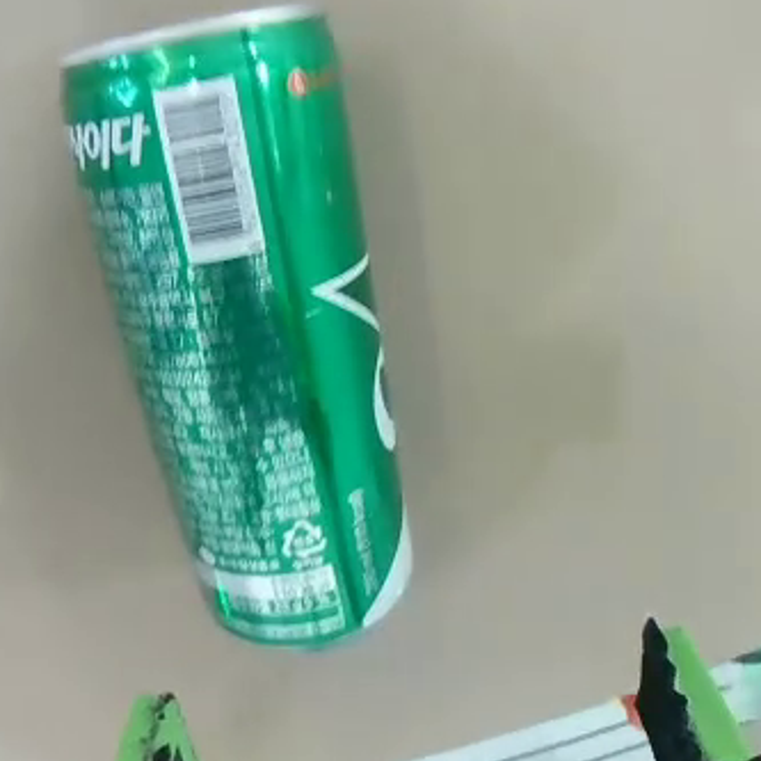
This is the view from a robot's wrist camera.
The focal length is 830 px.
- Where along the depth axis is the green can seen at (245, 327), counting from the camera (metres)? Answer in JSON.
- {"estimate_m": 0.14}
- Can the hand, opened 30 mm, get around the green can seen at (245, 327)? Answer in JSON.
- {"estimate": false}
